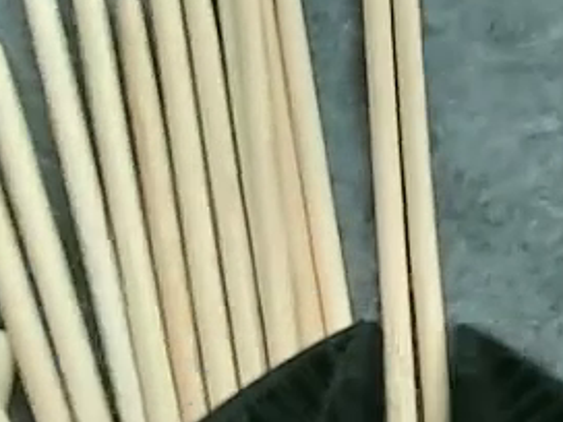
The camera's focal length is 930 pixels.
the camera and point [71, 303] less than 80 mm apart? No.
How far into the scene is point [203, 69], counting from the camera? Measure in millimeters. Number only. 192
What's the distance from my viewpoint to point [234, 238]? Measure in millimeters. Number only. 187
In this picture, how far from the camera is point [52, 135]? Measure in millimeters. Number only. 197
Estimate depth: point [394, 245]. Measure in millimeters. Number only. 187
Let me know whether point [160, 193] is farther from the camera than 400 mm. No.
